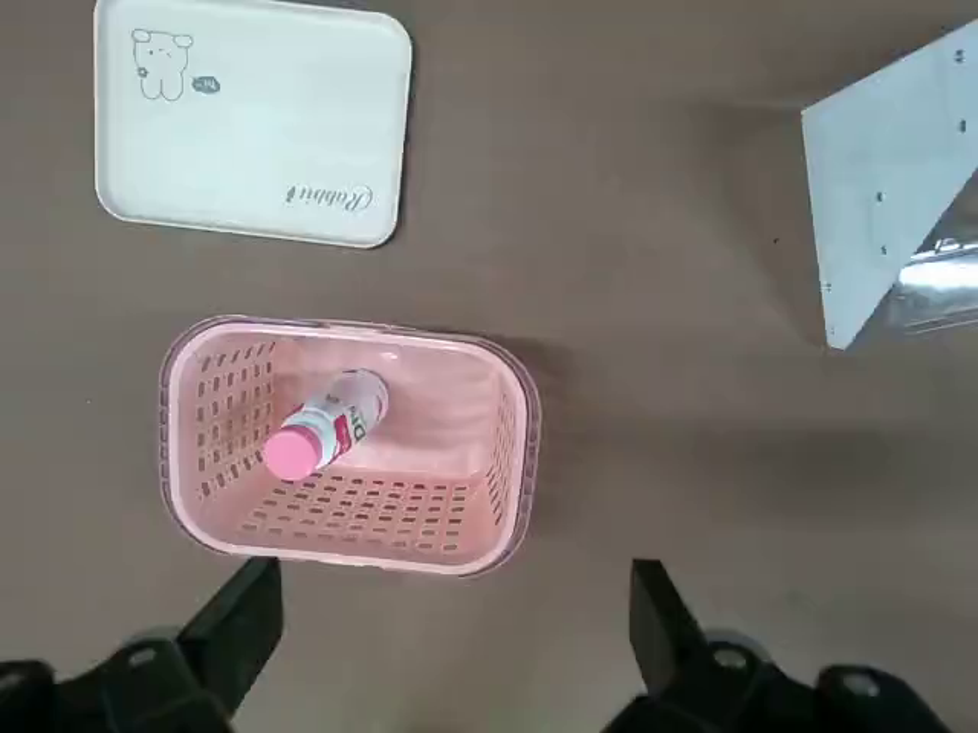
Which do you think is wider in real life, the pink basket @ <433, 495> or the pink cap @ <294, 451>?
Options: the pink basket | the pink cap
the pink basket
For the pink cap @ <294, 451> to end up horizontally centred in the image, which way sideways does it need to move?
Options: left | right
right
